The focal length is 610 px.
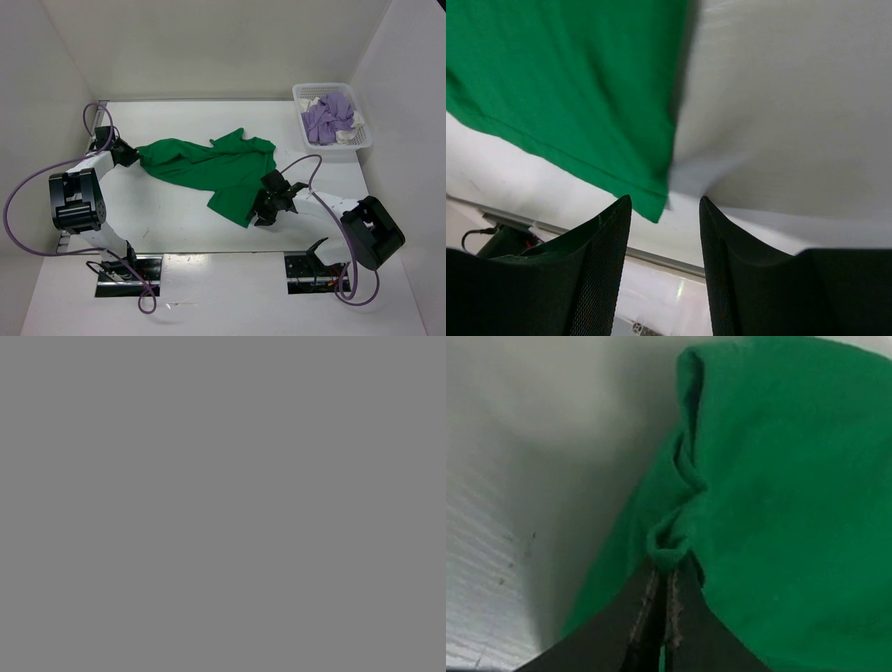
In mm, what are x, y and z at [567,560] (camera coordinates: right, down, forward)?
(-32, 18, 197)

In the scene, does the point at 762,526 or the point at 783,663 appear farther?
the point at 783,663

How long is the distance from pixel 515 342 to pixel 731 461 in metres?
0.084

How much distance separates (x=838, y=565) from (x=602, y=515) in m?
0.112

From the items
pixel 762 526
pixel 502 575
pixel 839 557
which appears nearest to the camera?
pixel 502 575

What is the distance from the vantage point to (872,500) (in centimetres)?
25.1

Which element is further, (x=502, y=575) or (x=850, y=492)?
(x=850, y=492)

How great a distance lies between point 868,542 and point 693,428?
0.112 m

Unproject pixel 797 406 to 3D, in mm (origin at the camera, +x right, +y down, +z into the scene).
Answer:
(46, -34, 215)

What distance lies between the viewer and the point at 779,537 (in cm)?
23.6

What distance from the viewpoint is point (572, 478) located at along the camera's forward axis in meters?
0.187

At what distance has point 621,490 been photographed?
197 mm

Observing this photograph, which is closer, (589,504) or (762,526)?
(589,504)

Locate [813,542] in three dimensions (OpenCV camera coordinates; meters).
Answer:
(0.058, 0.015, 0.245)

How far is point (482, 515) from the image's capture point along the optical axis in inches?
6.93

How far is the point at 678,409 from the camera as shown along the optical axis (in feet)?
0.647

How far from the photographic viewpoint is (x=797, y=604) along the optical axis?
0.253 metres

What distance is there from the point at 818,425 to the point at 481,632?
0.136 metres

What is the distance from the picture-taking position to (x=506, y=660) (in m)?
0.198

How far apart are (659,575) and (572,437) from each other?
68mm

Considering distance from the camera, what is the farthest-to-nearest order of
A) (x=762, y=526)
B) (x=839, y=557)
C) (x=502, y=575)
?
(x=839, y=557)
(x=762, y=526)
(x=502, y=575)

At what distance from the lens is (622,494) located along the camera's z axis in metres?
0.198

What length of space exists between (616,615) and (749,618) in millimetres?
148
